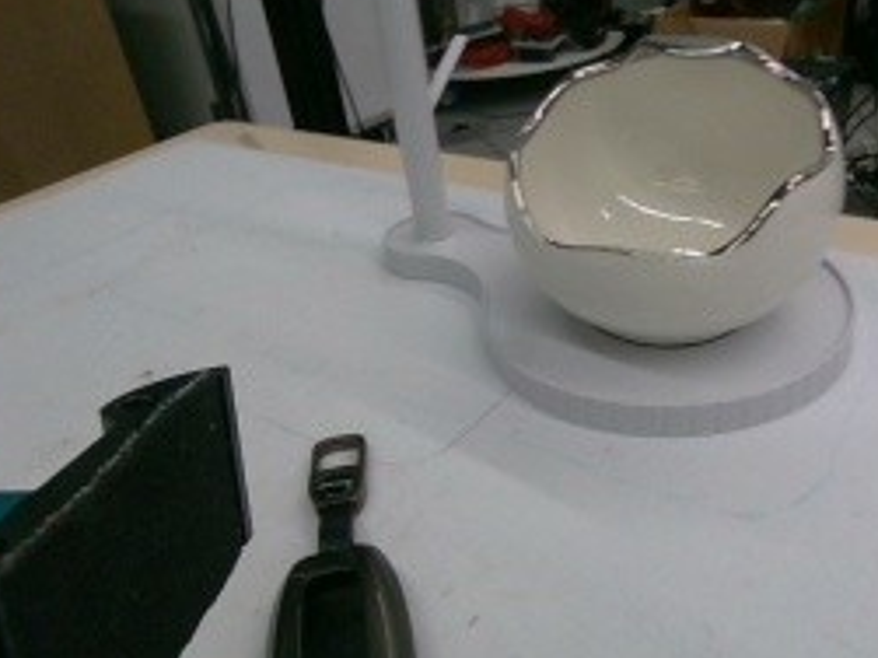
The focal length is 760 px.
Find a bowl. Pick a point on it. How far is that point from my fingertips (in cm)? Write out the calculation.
Where the fingertips would meet: at (580, 407), depth ~ 11.2 cm
Bowl: at (676, 162), depth ~ 35.2 cm
Forward = object depth - fingertip depth = 35.2 - 11.2 = 24.0 cm
Right of the fingertips ~ 6.4 cm
Down from the fingertips ~ -9.9 cm
Total distance = sqrt(forward**2 + right**2 + down**2) = sqrt(24.0**2 + 6.4**2 + (-9.9)**2) = 26.7 cm
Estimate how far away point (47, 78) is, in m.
1.75
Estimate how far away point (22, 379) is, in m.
0.37
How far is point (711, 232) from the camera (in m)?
0.35
